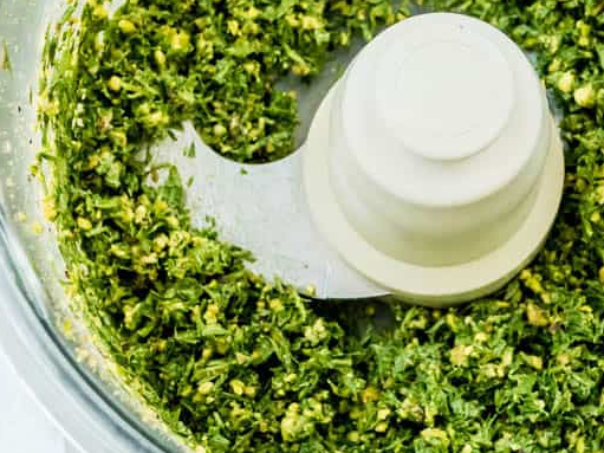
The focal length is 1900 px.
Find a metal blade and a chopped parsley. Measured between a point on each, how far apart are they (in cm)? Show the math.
Metal blade: at (264, 215), depth ≈ 45.7 cm
Chopped parsley: at (407, 371), depth ≈ 43.8 cm
Offset in the image plane ≈ 5.0 cm
Depth offset = 45.7 - 43.8 = 1.9 cm
Total distance = sqrt(offset in the image plane^2 + depth offset^2) = sqrt(5.0^2 + 1.9^2) = 5.3 cm
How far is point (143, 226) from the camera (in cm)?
43.8
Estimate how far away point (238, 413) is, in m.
0.43
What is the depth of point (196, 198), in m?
0.45
